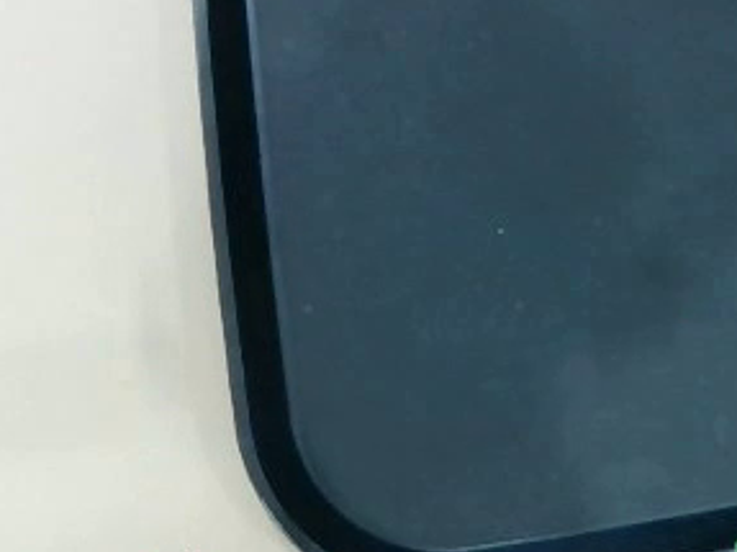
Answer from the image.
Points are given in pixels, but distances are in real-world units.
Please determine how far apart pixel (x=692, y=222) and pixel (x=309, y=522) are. 142 millimeters.
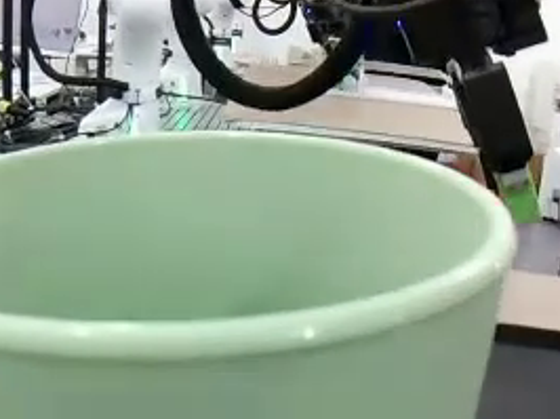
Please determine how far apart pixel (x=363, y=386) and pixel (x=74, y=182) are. 71 millimeters.
